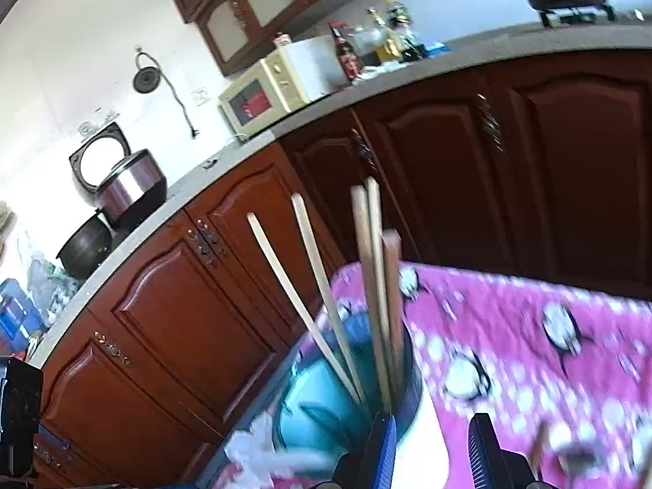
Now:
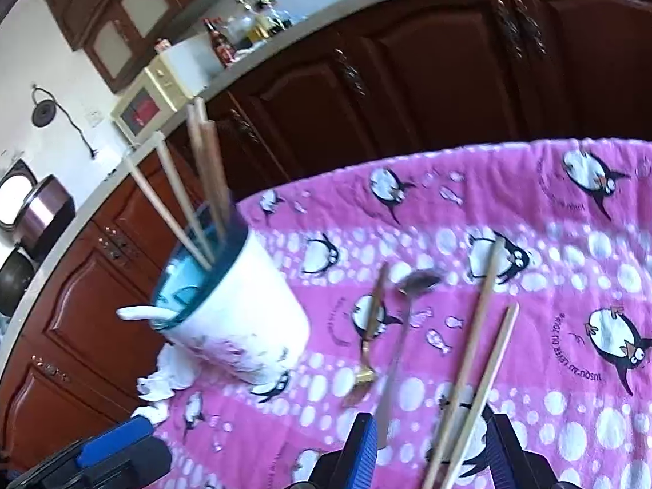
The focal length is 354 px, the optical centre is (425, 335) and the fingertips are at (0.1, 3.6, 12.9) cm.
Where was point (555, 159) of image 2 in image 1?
out of view
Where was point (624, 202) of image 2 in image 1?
out of view
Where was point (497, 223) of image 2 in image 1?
out of view
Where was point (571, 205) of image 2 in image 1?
out of view
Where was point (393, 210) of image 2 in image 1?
[563, 360]
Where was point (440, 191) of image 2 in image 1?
[620, 358]
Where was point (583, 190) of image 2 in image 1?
out of view
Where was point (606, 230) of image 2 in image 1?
out of view
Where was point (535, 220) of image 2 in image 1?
out of view
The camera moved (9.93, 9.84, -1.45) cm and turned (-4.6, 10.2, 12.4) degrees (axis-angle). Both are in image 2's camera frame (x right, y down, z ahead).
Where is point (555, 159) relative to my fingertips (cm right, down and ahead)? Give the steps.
Same point in image 1: out of view, so can't triangulate
Depth ≈ 25.2 cm
Right of the camera ≈ 10.7 cm
Down from the camera ≈ -14.5 cm
From the fingertips = (right, down, depth) - fingertips = (10.7, -14.5, 25.2) - (0.1, 3.6, 12.9) = (10.6, -18.1, 12.3) cm
Between the fingers? no
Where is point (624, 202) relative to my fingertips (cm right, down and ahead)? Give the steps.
Same point in image 1: out of view, so can't triangulate
Depth ≈ 23.2 cm
Right of the camera ≈ 15.6 cm
Down from the camera ≈ -10.5 cm
From the fingertips = (right, down, depth) - fingertips = (15.6, -10.5, 23.2) - (0.1, 3.6, 12.9) = (15.5, -14.1, 10.3) cm
Between the fingers? no
